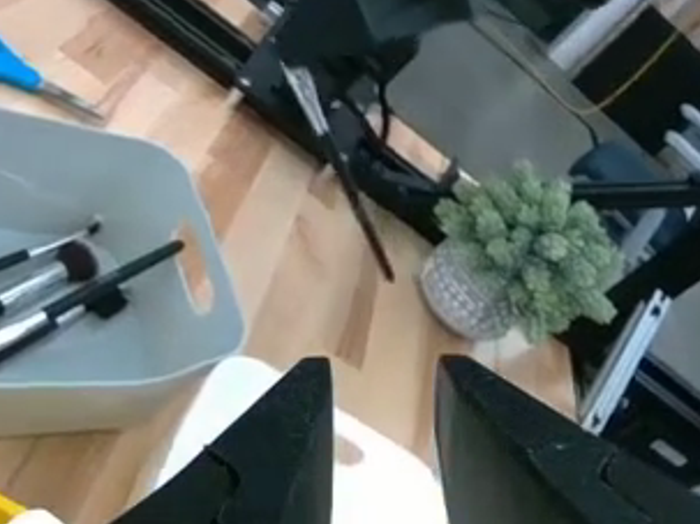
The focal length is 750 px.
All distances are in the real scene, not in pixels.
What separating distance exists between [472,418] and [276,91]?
1.983 feet

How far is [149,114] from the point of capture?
56.7 cm

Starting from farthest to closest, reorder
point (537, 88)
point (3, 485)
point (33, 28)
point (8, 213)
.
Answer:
point (537, 88)
point (33, 28)
point (8, 213)
point (3, 485)

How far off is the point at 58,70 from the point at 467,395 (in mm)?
519

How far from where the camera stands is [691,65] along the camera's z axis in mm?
4340

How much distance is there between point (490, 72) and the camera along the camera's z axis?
4.112 metres

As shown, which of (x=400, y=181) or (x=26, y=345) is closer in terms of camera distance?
(x=26, y=345)

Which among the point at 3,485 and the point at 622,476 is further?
the point at 3,485

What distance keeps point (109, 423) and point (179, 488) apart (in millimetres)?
322

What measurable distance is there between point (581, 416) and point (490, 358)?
0.367ft

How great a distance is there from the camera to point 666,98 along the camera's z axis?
4474mm

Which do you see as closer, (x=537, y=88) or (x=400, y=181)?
(x=400, y=181)

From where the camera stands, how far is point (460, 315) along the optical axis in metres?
0.619

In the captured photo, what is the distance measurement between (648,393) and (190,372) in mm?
592

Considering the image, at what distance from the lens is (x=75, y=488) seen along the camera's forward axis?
1.132 feet

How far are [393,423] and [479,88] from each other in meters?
3.491

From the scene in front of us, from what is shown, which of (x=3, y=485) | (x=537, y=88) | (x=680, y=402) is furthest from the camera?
(x=537, y=88)

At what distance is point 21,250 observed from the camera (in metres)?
0.407

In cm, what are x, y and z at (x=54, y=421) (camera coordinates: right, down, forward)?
(-13.6, 7.3, 33.8)

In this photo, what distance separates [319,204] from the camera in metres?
0.640

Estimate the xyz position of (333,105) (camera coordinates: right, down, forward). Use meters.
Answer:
(-0.015, -0.142, 0.679)

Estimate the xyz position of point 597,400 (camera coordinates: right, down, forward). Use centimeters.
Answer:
(22.7, 12.8, 69.6)

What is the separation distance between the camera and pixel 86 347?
1.290ft
